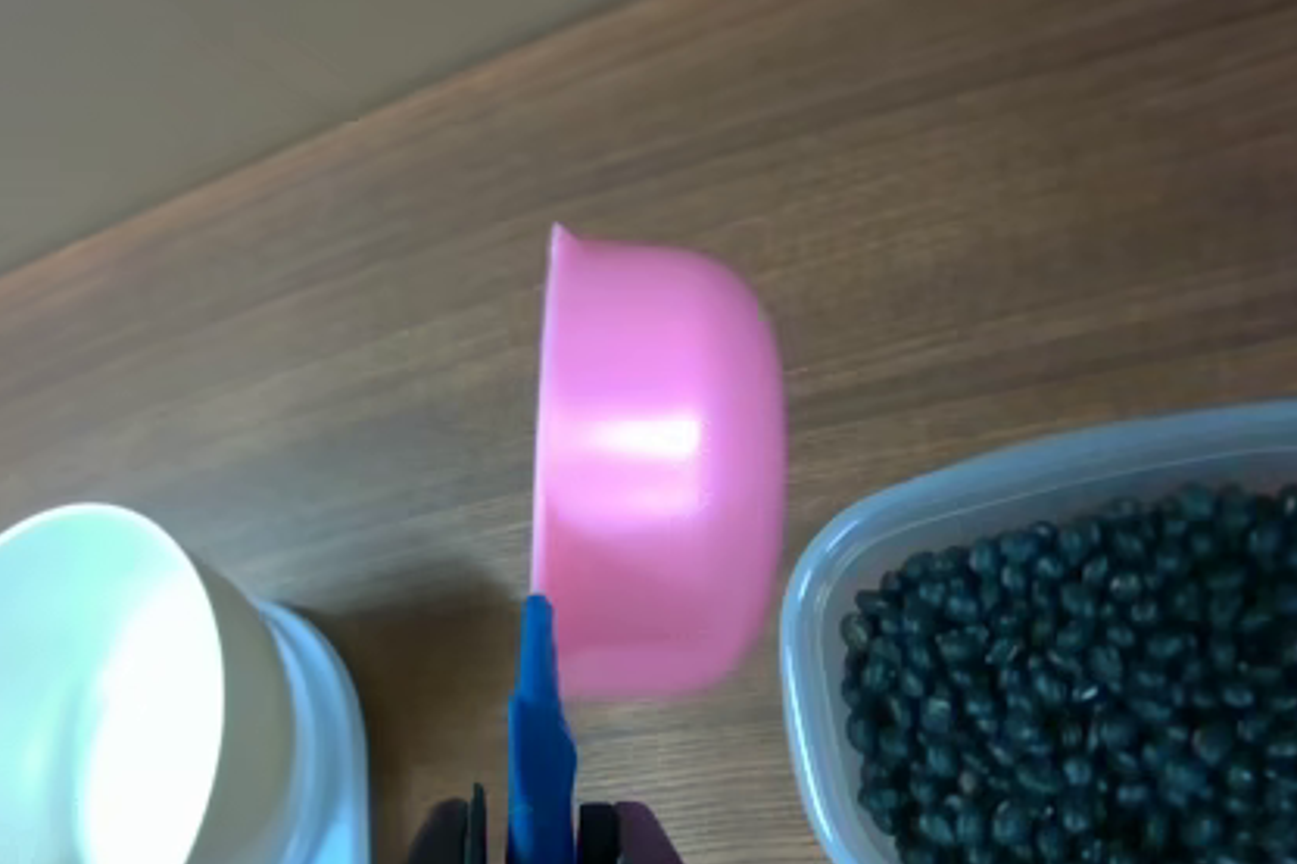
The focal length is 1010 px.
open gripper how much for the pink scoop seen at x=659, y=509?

I'd estimate 0.032 m.

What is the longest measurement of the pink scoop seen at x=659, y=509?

Best guess, 0.061 m.

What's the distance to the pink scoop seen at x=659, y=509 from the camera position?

Maybe 0.126 m.

